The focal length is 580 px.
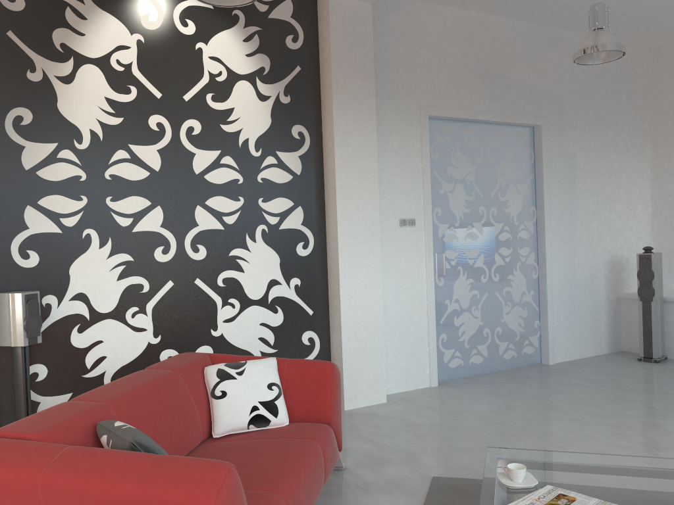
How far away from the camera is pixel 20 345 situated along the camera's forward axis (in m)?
3.54

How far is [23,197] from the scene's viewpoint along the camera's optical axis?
3.78m

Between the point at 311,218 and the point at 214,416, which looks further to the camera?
the point at 311,218

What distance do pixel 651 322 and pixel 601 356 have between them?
2.14 ft

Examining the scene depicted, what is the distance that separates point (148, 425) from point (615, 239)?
18.7 feet

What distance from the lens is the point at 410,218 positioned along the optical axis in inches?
205

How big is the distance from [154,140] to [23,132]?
82cm

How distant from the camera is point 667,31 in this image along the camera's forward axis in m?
6.35

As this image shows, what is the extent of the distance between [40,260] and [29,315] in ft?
1.42

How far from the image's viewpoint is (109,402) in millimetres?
2400

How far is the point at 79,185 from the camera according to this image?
3.93 meters

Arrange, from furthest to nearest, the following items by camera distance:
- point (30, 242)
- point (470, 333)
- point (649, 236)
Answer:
1. point (649, 236)
2. point (470, 333)
3. point (30, 242)

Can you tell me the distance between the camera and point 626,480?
246 centimetres

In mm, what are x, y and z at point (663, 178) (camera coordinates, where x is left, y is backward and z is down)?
(-3752, -6701, -850)

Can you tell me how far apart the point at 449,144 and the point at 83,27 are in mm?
3247

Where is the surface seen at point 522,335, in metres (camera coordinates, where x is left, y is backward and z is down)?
(-1.91, -5.99, 0.85)

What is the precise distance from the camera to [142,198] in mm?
4127

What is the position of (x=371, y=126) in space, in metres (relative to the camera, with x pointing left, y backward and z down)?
(-0.28, -4.79, -1.03)

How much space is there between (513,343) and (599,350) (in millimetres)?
1215

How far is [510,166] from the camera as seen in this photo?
5.91 meters

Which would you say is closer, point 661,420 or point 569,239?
point 661,420

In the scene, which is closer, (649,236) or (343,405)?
(343,405)

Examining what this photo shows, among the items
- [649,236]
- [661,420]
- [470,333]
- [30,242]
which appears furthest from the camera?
[649,236]
